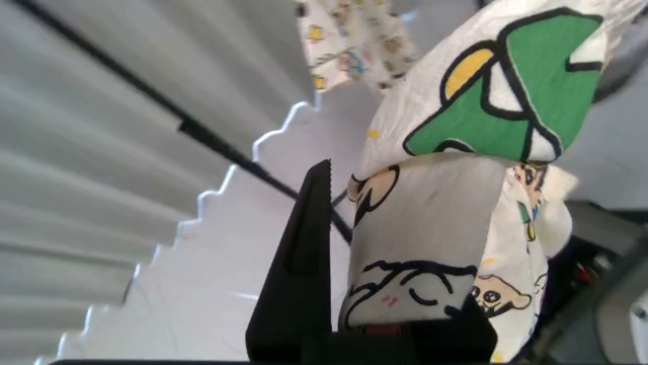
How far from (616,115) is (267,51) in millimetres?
1169

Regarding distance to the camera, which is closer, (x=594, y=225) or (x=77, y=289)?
(x=594, y=225)

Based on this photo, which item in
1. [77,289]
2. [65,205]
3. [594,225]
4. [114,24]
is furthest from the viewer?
[77,289]

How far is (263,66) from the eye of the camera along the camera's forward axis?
130.7 cm

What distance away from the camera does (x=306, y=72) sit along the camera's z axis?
1429 mm

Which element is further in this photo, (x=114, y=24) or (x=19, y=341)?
(x=19, y=341)

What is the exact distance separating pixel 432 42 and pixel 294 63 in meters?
0.586

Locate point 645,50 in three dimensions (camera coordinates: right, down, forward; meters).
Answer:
(0.755, -0.313, 0.760)

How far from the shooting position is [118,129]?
44.56 inches

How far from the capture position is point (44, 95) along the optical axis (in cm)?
94.2

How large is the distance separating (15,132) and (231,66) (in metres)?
0.695

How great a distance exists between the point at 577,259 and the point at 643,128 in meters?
0.540

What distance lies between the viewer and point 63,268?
4.328ft

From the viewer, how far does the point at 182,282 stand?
143.5 cm

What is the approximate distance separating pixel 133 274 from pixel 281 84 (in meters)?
1.139

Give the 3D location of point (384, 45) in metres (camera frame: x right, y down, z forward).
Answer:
(0.143, -0.323, 0.759)

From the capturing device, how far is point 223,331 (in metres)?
1.261

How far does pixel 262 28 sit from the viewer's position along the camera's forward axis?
3.948ft

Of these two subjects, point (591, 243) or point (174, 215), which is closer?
point (591, 243)

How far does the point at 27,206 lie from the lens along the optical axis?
108.0cm

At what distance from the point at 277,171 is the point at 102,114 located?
0.679 meters

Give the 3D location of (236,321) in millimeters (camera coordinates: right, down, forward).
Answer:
(-332, 531, 1254)

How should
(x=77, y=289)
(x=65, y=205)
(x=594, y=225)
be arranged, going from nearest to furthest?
1. (x=594, y=225)
2. (x=65, y=205)
3. (x=77, y=289)
